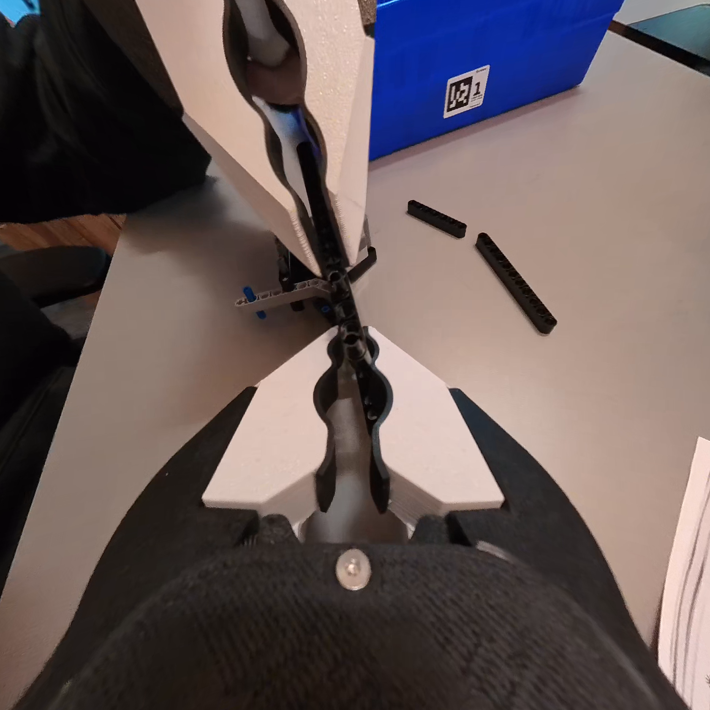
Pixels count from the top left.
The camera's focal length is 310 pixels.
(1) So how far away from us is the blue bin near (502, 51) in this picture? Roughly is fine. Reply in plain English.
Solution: The blue bin near (502, 51) lies at roughly 0.26 meters from the camera.
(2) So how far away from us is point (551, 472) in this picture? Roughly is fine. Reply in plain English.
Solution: The estimated depth of point (551, 472) from the camera is 0.14 meters.
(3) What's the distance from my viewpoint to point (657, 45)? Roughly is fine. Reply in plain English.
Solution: The camera is separated from point (657, 45) by 0.34 meters.
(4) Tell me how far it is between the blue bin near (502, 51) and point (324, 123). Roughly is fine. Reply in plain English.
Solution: Measured point to point, the blue bin near (502, 51) and point (324, 123) are 0.28 meters apart.
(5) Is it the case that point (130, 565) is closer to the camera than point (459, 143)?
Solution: yes
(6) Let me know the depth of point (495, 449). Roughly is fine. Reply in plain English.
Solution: From where the picture was taken, point (495, 449) is about 0.07 meters away.
